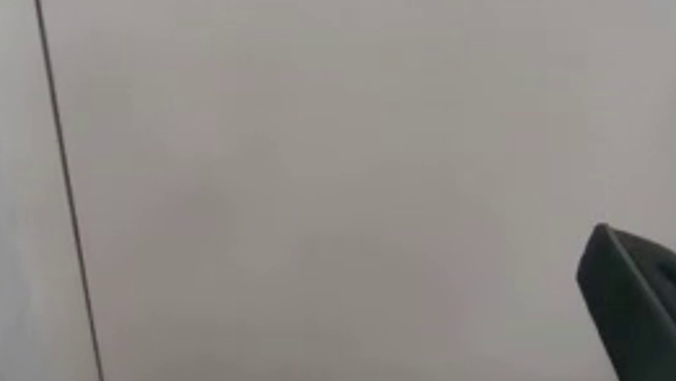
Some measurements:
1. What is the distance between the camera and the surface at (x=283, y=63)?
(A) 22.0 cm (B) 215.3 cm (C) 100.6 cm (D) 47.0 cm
(D)
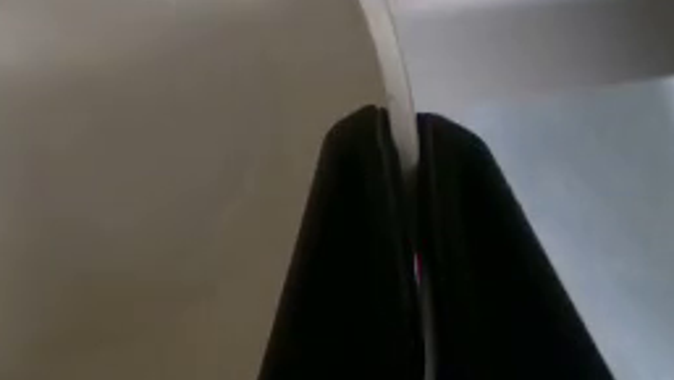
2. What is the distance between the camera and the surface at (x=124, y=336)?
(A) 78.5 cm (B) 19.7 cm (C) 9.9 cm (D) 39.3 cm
(B)
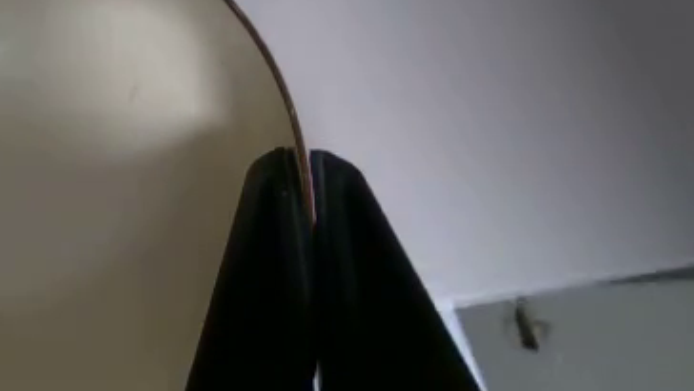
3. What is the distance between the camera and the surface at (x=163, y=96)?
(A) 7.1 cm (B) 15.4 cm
(B)
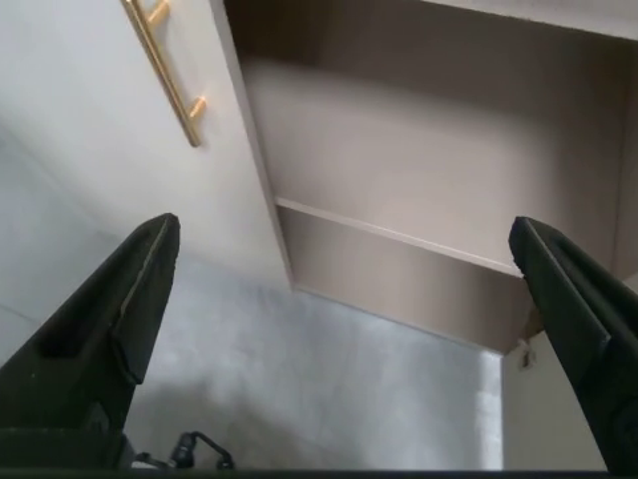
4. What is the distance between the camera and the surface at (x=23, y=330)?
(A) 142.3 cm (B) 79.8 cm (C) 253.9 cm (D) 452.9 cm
(B)
